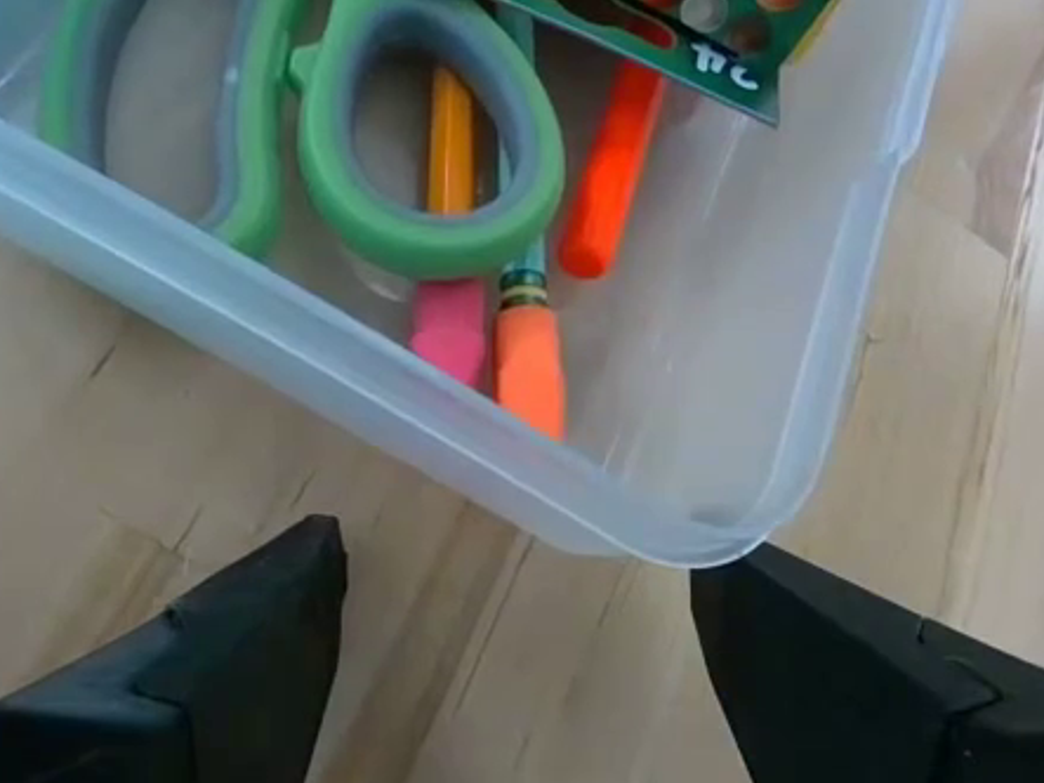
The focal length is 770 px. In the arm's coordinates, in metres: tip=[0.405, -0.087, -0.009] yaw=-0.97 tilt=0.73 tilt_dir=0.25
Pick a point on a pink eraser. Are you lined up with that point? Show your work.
Pink eraser: pixel (448, 329)
Spot straight below the gripper: (530, 558)
Error right in the picture ≈ -0.014 m
Error up in the picture ≈ 0.033 m
Picture right, in the arm's axes = (cos(yaw), sin(yaw)) = (cos(-0.97), sin(-0.97)) = (0.565, -0.825)
Picture up, in the arm's axes = (-sin(yaw), cos(yaw)) = (0.825, 0.565)
Move = error right × picture right + error up × picture up = -0.014 × (0.565, -0.825) + 0.033 × (0.825, 0.565) = (0.019, 0.030) m
New position = tip + move = (0.405, -0.087) + (0.019, 0.030) = (0.424, -0.057) m
Length of the move = √(0.019² + 0.030²) = 0.036 m
Lined up (within 0.02 m)? 0.036 ≥ 0.02, so no
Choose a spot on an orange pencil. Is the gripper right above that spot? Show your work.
Orange pencil: pixel (524, 369)
Spot straight below the gripper: (530, 558)
Error right in the picture ≈ -0.003 m
Error up in the picture ≈ 0.026 m
Picture right, in the arm's axes = (cos(yaw), sin(yaw)) = (cos(-0.97), sin(-0.97)) = (0.565, -0.825)
Picture up, in the arm's axes = (-sin(yaw), cos(yaw)) = (0.825, 0.565)
Move = error right × picture right + error up × picture up = -0.003 × (0.565, -0.825) + 0.026 × (0.825, 0.565) = (0.020, 0.017) m
New position = tip + move = (0.405, -0.087) + (0.020, 0.017) = (0.425, -0.070) m
Length of the move = √(0.020² + 0.017²) = 0.026 m
Lined up (within 0.02 m)? 0.026 ≥ 0.02, so no
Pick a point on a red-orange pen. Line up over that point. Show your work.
Red-orange pen: pixel (609, 168)
Spot straight below the gripper: (530, 558)
Error right in the picture ≈ 0.014 m
Error up in the picture ≈ 0.067 m
Picture right, in the arm's axes = (cos(yaw), sin(yaw)) = (cos(-0.97), sin(-0.97)) = (0.565, -0.825)
Picture up, in the arm's axes = (-sin(yaw), cos(yaw)) = (0.825, 0.565)
Move = error right × picture right + error up × picture up = 0.014 × (0.565, -0.825) + 0.067 × (0.825, 0.565) = (0.063, 0.026) m
New position = tip + move = (0.405, -0.087) + (0.063, 0.026) = (0.468, -0.061) m
Length of the move = √(0.063² + 0.026²) = 0.068 m
Already lined up (within 0.02 m)? 0.068 ≥ 0.02, so no
